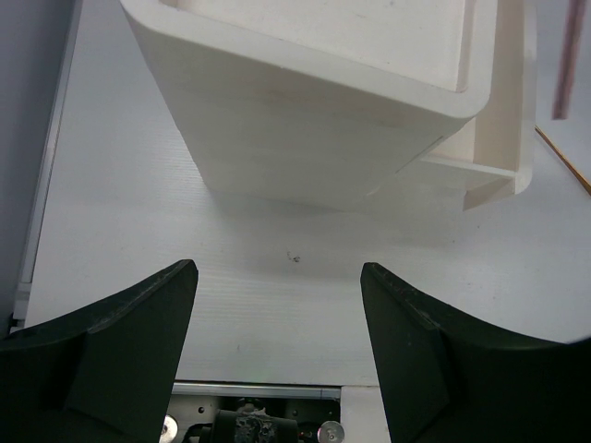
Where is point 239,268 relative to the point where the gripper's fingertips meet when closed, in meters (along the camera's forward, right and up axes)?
(0.260, -0.054, -0.029)

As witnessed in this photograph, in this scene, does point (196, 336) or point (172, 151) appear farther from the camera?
point (172, 151)

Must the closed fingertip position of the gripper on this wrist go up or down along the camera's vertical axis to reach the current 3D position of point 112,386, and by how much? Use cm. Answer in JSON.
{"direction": "down", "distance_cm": 1.9}

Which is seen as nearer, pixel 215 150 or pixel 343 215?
pixel 215 150

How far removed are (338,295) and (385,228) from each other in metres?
0.099

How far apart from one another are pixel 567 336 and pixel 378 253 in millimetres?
257

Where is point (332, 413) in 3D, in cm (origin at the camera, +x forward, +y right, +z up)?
(39.6, 4.5, -20.5)

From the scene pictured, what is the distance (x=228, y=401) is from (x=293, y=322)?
0.106m

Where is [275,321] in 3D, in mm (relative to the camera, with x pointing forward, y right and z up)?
(404, -19, -106)

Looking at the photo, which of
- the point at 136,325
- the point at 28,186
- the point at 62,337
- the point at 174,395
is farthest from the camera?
the point at 28,186

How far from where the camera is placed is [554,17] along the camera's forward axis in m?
0.509

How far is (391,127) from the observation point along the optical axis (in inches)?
8.32

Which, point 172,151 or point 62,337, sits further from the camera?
point 172,151

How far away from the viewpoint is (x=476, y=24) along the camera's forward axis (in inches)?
8.03

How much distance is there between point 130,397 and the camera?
8.9 centimetres

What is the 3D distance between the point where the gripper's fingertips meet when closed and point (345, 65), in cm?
10.6

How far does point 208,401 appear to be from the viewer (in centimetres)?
38.3

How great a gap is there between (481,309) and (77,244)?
0.474 meters

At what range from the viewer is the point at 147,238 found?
15.90 inches

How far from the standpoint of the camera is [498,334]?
0.074 meters

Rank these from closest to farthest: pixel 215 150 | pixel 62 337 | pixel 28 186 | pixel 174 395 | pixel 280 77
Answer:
pixel 62 337
pixel 280 77
pixel 215 150
pixel 174 395
pixel 28 186

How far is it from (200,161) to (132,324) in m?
0.250

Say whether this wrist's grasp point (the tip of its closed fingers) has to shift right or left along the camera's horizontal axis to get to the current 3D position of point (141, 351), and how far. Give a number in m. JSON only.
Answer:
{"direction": "left", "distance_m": 0.035}

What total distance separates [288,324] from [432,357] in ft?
1.112

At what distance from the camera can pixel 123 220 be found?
40.4 centimetres

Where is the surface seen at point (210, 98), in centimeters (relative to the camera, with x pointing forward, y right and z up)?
(20.6, -4.7, 7.4)

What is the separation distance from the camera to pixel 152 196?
0.412 metres
